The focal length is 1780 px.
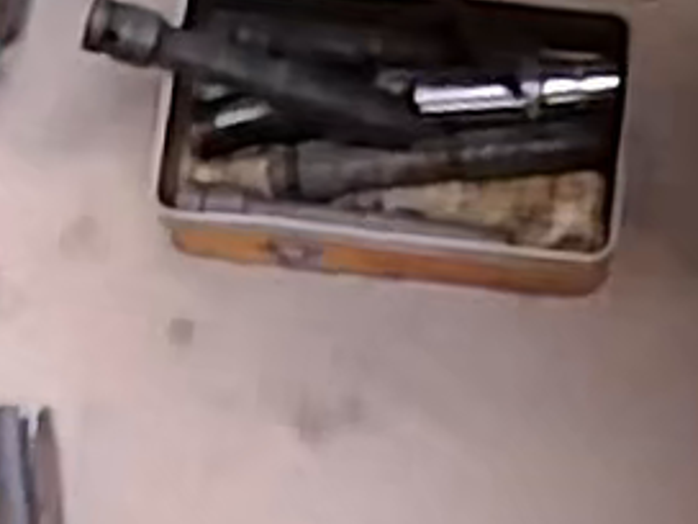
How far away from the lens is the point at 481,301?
0.673 m

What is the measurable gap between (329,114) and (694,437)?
182mm

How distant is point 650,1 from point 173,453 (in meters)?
0.257

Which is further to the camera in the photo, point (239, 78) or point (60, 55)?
point (60, 55)

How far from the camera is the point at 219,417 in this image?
0.665 metres

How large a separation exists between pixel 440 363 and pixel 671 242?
10.1 cm

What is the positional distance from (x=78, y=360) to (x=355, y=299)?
105 mm

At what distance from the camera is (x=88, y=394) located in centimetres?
66.4

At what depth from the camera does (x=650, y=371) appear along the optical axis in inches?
26.25

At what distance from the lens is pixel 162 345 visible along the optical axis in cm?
67.0

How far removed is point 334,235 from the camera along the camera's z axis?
0.648 meters

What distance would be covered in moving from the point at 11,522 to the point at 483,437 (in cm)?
17.4

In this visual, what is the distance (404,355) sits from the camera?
671mm

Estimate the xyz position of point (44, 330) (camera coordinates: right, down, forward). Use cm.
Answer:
(-11.4, 2.5, 67.4)

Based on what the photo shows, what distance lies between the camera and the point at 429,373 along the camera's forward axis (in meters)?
0.670

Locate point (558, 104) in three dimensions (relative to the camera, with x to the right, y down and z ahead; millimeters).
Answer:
(79, -60, 668)

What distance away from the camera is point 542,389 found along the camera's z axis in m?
0.668

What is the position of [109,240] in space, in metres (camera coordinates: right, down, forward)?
(-0.093, -0.009, 0.697)

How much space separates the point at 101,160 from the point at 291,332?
10.7 centimetres
